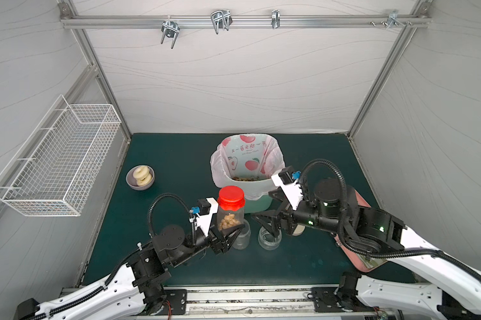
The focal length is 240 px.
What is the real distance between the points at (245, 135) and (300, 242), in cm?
44.9
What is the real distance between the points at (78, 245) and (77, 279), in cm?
11.7
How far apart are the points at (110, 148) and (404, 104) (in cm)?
108.1
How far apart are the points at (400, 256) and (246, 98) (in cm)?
87.2
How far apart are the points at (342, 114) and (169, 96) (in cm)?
85.6
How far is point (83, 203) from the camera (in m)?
0.617
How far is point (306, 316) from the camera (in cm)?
73.3
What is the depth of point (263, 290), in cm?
78.1
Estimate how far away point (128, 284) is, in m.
0.513
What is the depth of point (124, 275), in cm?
52.5
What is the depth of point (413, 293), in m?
0.537
